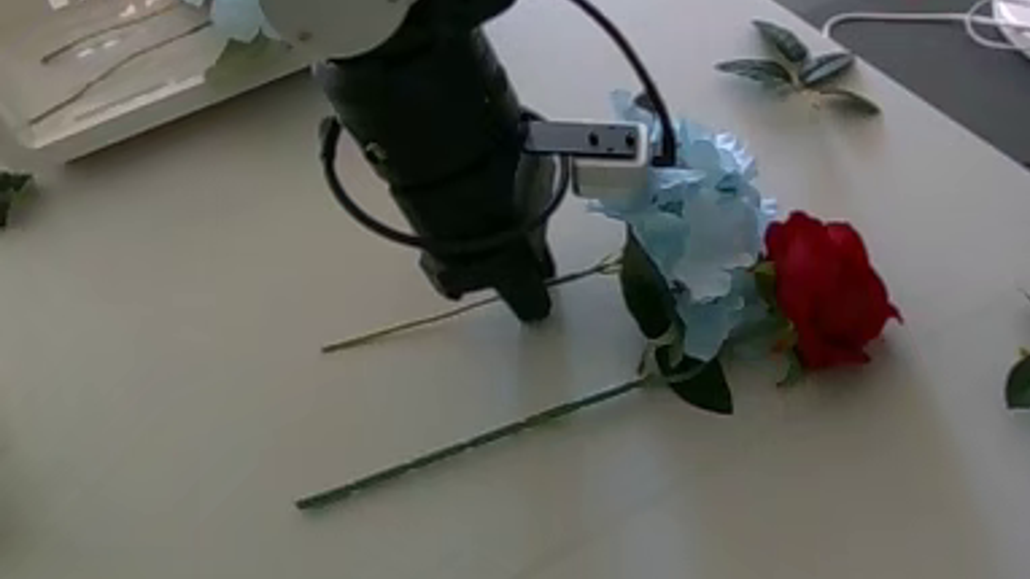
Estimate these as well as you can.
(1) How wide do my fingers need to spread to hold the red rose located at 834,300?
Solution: 2.2 in, roughly.
